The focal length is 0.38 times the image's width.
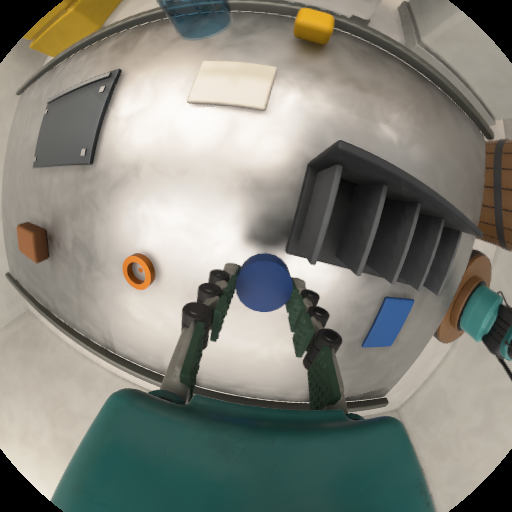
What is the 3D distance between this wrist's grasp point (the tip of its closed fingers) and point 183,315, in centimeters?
7.4

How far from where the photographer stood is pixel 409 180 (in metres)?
0.11

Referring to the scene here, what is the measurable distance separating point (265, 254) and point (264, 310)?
1.78 inches

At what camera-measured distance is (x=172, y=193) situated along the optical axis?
0.21 m

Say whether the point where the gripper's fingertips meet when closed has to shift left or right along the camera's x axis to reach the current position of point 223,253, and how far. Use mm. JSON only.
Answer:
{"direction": "left", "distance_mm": 45}

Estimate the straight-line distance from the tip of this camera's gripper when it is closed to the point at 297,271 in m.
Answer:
0.10

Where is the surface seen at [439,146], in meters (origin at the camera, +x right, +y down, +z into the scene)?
(0.288, -0.172, 0.168)

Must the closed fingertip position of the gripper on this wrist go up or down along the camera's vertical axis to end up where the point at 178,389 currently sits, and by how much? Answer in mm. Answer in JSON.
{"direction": "down", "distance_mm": 18}

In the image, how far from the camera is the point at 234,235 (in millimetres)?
227

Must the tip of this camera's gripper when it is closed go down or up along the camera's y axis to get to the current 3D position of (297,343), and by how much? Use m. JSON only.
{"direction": "down", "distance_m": 0.023}

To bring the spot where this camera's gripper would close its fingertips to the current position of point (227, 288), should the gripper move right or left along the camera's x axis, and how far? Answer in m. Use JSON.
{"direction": "left", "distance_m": 0.023}

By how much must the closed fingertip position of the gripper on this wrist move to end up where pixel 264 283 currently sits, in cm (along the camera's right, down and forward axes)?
(0.1, -0.8, -0.3)

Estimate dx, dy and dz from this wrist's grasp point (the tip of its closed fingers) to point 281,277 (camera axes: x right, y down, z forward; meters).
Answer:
(0.014, -0.013, -0.005)

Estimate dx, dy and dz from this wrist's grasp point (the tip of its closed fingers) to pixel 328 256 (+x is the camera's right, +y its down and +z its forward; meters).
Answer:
(0.081, -0.028, 0.071)

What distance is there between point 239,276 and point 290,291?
41 mm

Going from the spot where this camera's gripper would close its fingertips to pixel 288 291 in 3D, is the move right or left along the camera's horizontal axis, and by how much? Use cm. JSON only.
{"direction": "right", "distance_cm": 2.0}

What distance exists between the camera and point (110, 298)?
0.27m

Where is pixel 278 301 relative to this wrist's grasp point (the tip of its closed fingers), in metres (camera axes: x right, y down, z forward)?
(0.012, 0.007, 0.001)

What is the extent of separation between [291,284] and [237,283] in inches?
1.61

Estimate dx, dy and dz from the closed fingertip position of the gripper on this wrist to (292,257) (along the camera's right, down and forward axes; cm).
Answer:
(3.9, -2.7, 8.5)
